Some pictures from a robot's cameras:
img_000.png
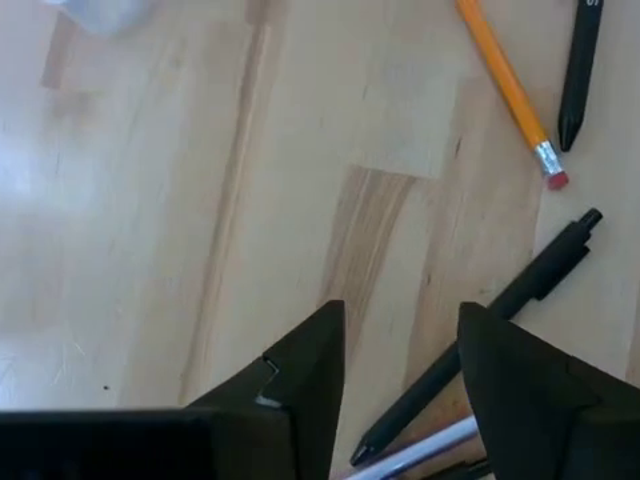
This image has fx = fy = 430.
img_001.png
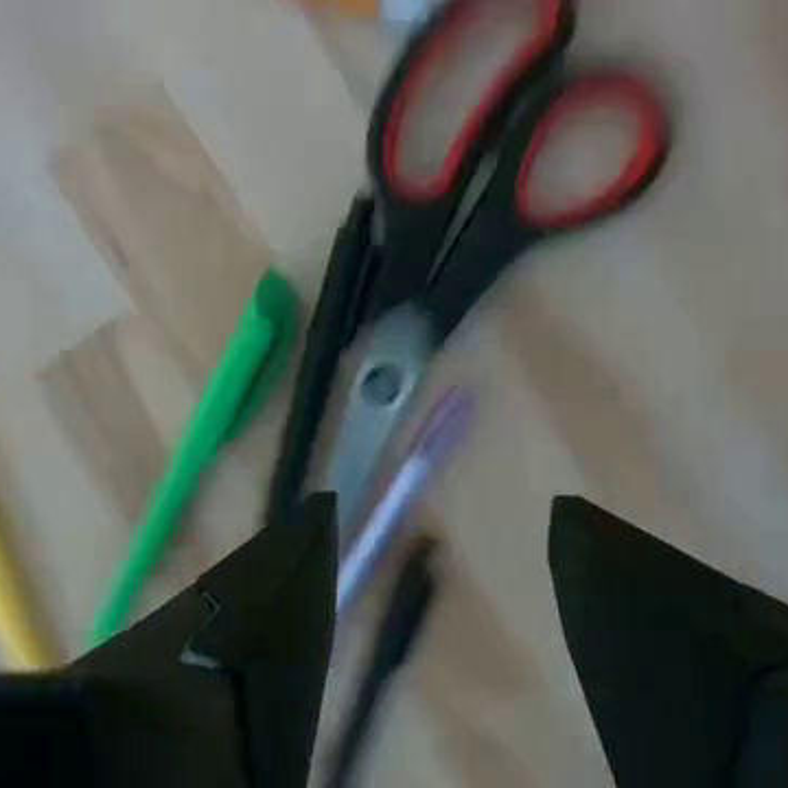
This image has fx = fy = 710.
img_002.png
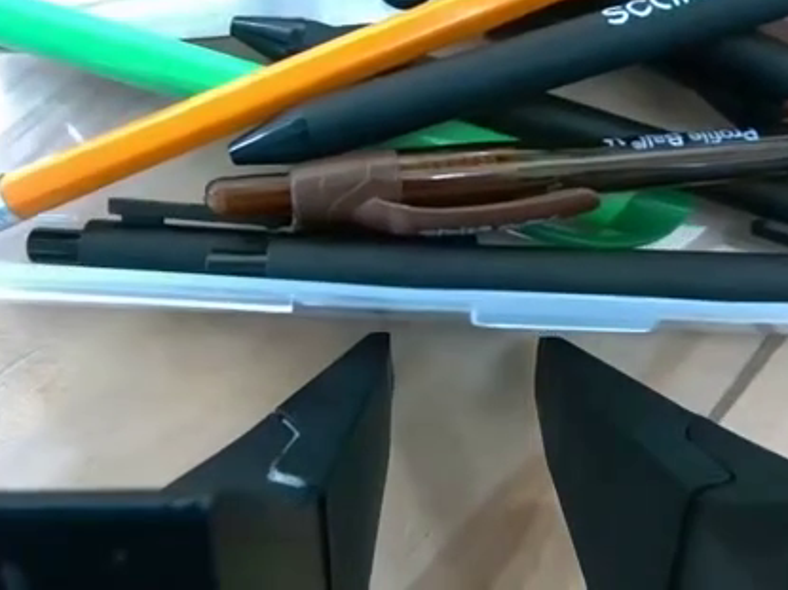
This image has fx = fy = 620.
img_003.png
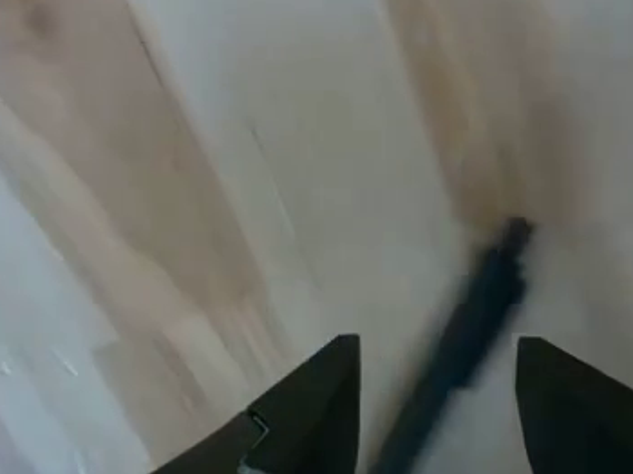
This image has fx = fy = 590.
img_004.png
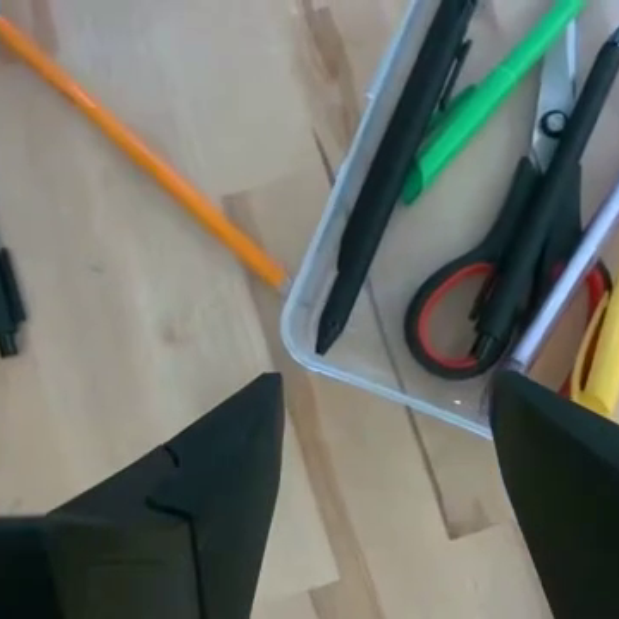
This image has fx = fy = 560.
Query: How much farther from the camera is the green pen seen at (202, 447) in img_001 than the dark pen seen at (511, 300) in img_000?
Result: 34 millimeters
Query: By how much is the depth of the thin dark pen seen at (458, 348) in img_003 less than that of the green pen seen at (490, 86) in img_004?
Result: 75 millimeters
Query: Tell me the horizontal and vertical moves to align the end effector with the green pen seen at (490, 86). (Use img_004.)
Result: 46 millimeters to the right; 61 millimeters up
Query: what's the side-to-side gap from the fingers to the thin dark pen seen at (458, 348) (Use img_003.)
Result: 8 millimeters to the right
